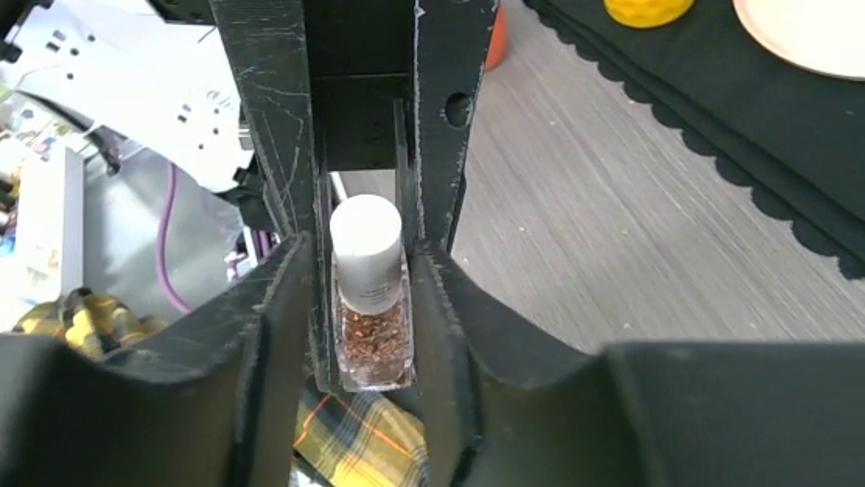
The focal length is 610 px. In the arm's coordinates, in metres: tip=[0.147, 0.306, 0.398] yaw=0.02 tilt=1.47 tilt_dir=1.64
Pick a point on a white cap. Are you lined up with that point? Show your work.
White cap: at (364, 224)
Spot straight below the gripper: (358, 247)
Error right in the image ~ 0.009 m
Error up in the image ~ -0.003 m
Image right, in the arm's axes = (cos(yaw), sin(yaw)) = (cos(0.02), sin(0.02)) = (1.000, 0.020)
Image up, in the arm's axes = (-sin(yaw), cos(yaw)) = (-0.020, 1.000)
Move = error right * image right + error up * image up = 0.009 * (1.000, 0.020) + (-0.003) * (-0.020, 1.000) = (0.009, -0.003) m
New position = tip + move = (0.147, 0.306) + (0.009, -0.003) = (0.156, 0.303) m
Length of the move = sqrt(0.009**2 + (-0.003)**2) = 0.009 m
Lined up (within 0.02 m)? 0.009 < 0.02, so yes
